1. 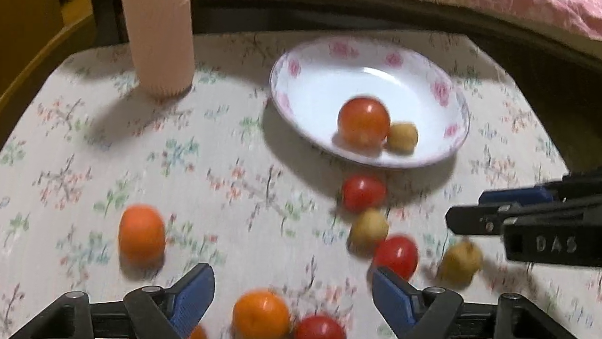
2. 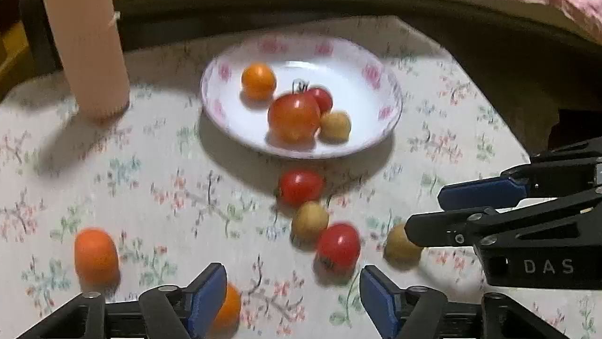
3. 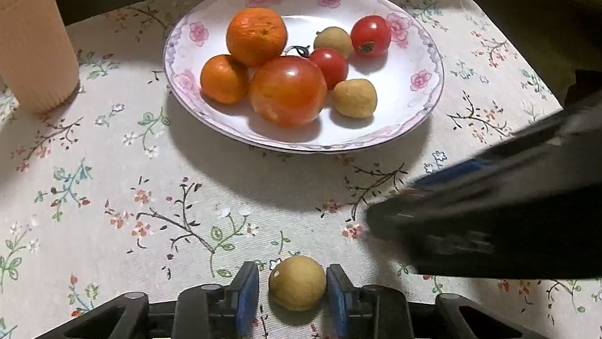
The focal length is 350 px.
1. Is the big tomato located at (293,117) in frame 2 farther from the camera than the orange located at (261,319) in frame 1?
Yes.
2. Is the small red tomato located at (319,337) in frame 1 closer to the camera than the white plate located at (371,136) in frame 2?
Yes.
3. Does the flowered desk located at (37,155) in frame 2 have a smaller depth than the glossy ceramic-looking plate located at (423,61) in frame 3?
No.
